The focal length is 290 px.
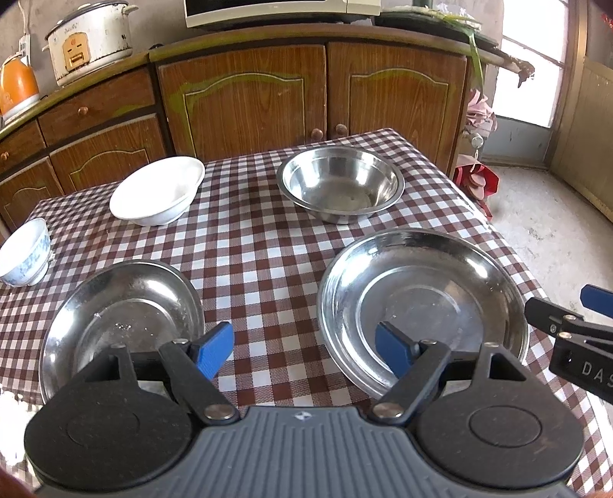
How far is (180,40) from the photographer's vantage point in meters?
0.73

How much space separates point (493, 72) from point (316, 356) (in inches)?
59.87

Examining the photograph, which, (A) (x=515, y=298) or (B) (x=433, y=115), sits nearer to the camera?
(A) (x=515, y=298)

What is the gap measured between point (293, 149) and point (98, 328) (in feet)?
1.53

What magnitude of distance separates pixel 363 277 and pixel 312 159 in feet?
0.69

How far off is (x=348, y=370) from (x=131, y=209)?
370 millimetres

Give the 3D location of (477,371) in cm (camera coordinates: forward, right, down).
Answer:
(7.0, 5.2, 3.3)

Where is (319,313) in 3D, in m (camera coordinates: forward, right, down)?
(0.246, 0.013, 0.046)

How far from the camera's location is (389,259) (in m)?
0.31

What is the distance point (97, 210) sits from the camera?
1.369 ft

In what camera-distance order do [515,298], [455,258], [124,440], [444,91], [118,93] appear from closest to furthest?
[124,440] < [515,298] < [455,258] < [118,93] < [444,91]

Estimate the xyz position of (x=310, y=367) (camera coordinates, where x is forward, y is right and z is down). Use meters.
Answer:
(0.235, 0.005, 0.092)

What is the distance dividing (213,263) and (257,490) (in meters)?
0.31

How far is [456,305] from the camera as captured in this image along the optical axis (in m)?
0.27

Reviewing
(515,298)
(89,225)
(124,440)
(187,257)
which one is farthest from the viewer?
(89,225)

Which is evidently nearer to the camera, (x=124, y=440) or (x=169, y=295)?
(x=124, y=440)

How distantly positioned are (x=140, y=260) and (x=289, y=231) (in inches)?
7.33

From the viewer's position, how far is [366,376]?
0.683ft

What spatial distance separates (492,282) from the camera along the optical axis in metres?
0.26

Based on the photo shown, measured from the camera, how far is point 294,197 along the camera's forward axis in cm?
33.8

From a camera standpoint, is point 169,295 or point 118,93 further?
point 118,93

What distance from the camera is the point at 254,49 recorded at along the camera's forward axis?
18.73 inches

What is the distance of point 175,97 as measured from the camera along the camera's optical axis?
0.52 metres
